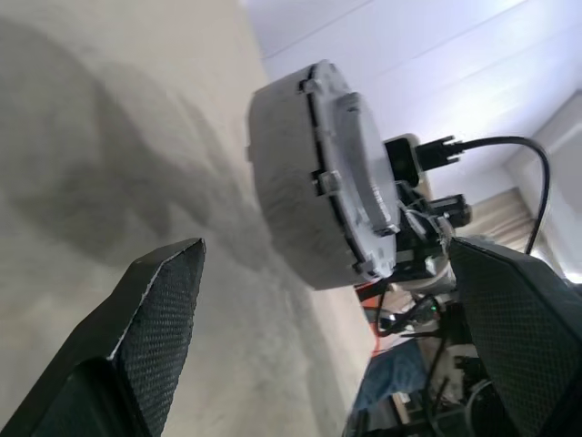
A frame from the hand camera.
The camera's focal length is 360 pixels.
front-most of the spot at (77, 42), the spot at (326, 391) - The spot at (77, 42).
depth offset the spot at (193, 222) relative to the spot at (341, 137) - 3.6 in.
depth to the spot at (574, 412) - 2.3 in.
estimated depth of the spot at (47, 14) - 7.1 in.
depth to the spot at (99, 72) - 7.9 in.
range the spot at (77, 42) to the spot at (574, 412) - 9.9 in.
